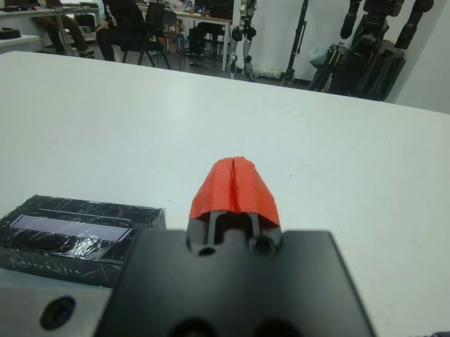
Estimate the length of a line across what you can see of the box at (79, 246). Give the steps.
Physical size ≈ 5.9 cm
Opposite edges: (76, 281), (85, 201)
Apparent size = √((85 − 76)² + (281 − 201)²) = 81 px
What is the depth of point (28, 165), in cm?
22.9
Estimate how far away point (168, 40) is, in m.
2.962
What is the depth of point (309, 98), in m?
0.520
